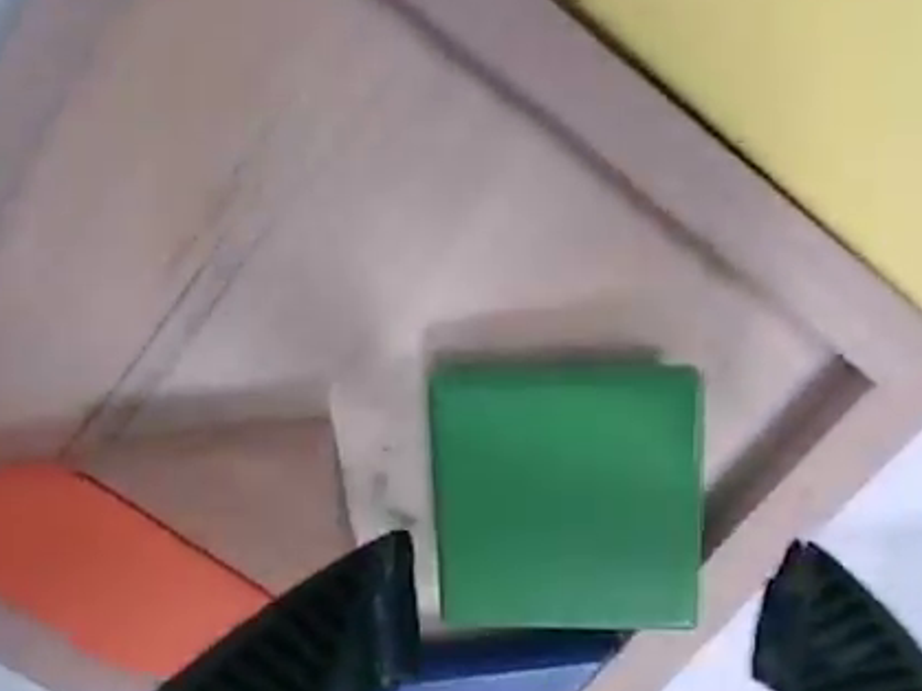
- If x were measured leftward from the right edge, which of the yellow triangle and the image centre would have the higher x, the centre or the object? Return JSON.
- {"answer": "the centre"}
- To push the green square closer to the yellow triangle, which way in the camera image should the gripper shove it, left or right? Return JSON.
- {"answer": "right"}
